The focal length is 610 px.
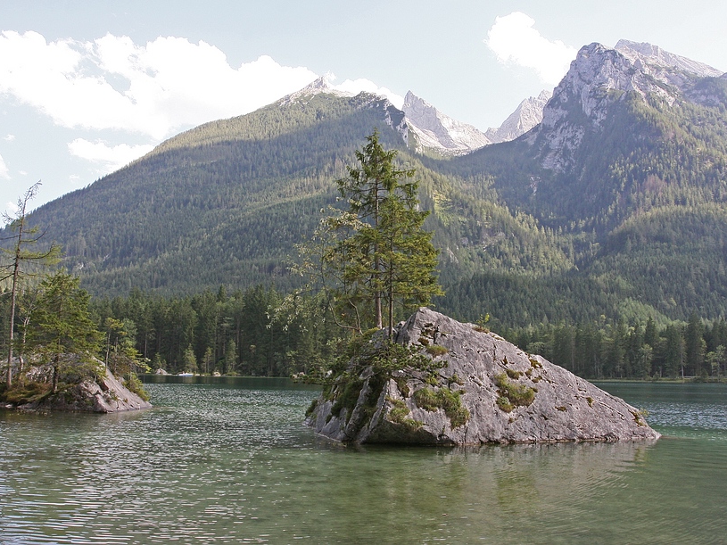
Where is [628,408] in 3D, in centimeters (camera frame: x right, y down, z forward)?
(1681, 865, 3852)

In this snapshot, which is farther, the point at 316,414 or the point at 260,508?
the point at 316,414

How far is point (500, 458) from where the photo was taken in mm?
27338

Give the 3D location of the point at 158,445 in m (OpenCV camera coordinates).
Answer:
(-10.03, 8.46, 29.71)

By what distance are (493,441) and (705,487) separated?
456 inches

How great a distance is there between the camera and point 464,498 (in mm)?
18841

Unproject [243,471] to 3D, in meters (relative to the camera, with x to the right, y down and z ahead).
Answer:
(-4.49, 7.48, 22.85)

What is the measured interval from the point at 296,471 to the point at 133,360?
39.0 metres

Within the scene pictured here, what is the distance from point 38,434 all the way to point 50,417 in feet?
35.3

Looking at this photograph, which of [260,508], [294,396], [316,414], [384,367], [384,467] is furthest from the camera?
[294,396]

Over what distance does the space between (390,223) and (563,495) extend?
20.0 metres

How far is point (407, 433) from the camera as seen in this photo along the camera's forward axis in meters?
31.0

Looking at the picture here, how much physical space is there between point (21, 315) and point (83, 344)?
8136 millimetres

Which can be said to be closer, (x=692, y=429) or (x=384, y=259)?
(x=384, y=259)

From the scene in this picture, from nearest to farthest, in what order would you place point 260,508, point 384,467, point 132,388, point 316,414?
point 260,508, point 384,467, point 316,414, point 132,388

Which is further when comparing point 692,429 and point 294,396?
point 294,396

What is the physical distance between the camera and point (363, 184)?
40.1 m

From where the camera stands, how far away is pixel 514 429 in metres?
33.0

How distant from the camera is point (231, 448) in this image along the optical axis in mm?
29303

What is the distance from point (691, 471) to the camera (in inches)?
1005

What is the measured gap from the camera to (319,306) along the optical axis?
42.9 meters

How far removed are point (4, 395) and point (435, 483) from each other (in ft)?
137

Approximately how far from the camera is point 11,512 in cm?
1566
